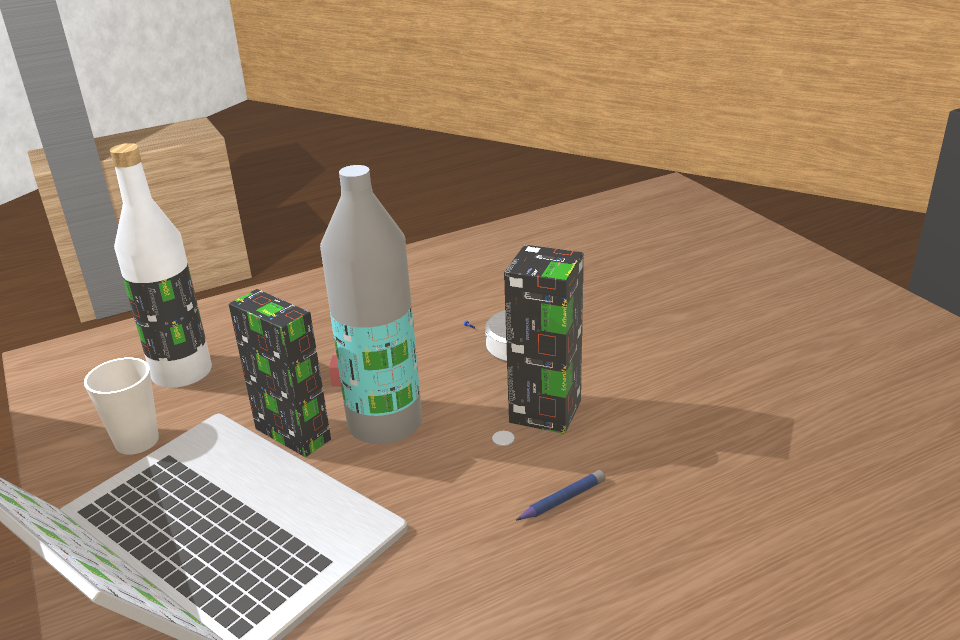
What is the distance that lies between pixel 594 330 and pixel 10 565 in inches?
59.22

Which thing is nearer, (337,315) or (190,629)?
(190,629)

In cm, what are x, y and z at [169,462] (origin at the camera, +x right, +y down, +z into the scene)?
(-33.9, 15.6, 99.8)

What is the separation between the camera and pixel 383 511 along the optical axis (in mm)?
919

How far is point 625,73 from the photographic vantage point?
3603mm

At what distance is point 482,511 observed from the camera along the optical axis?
930 millimetres

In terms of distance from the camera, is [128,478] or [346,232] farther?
[128,478]

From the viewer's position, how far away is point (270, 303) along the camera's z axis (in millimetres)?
968

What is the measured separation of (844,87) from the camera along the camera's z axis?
126.29 inches

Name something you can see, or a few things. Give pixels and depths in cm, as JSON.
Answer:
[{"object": "box", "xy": [544, 336], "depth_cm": 97.1}]

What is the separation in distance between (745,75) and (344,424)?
276.4 cm

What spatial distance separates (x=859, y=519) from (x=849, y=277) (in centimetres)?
50.4

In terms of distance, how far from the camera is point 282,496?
3.099ft

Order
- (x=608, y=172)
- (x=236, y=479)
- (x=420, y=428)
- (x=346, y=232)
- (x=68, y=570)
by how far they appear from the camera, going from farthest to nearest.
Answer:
(x=608, y=172), (x=420, y=428), (x=236, y=479), (x=346, y=232), (x=68, y=570)

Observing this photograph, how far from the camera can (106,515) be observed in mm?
930

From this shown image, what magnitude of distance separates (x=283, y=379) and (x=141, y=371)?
0.186 meters

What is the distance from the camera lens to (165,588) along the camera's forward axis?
84.5 centimetres

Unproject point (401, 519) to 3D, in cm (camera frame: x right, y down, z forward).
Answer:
(-7.8, 19.9, 90.8)
